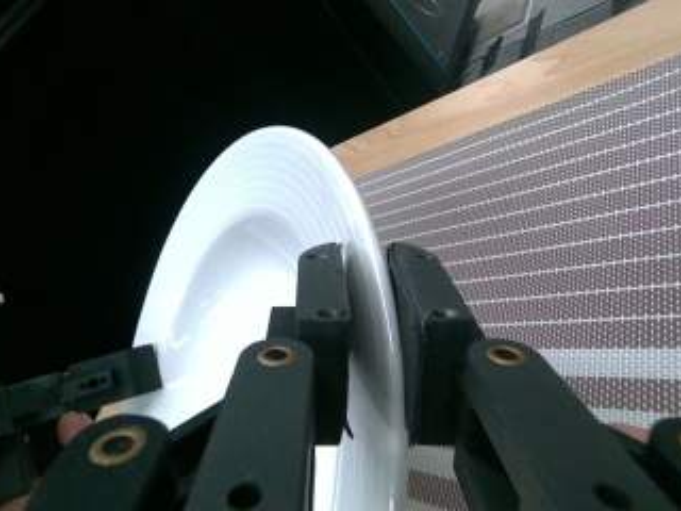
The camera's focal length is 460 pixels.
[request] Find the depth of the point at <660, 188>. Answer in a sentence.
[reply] Relative to the camera, the point at <660, 188> sits at a depth of 0.193 m.
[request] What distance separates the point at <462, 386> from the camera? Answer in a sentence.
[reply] As far as I can tell, the point at <462, 386> is 0.071 m from the camera.
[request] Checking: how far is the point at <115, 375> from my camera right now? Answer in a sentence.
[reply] The point at <115, 375> lies at roughly 0.218 m from the camera.
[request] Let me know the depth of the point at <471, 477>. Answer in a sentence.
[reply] In this image, the depth of the point at <471, 477> is roughly 0.067 m.
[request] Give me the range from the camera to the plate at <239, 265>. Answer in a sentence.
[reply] Looking through the camera, the plate at <239, 265> is about 0.203 m away.
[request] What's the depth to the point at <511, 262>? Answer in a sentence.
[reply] Measured from the camera, the point at <511, 262> is 0.225 m away.
